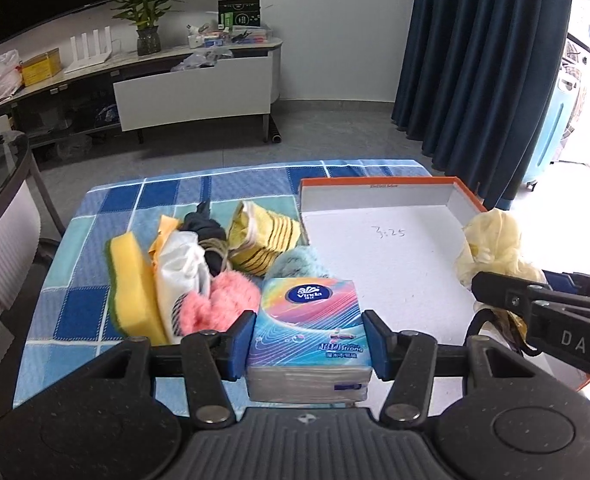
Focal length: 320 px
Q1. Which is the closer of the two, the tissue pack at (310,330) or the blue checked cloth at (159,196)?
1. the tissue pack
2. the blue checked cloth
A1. 1

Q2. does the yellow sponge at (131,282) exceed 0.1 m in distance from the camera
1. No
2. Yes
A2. 2

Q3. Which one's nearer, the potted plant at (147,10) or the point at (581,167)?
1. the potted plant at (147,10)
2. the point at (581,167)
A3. 1

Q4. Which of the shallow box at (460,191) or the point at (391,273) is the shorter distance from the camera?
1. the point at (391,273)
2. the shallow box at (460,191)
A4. 1

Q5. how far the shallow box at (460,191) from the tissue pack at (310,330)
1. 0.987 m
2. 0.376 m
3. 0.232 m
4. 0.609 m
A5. 2

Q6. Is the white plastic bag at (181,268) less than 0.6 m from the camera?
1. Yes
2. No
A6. 1

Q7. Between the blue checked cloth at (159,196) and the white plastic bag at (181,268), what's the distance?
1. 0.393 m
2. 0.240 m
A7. 2

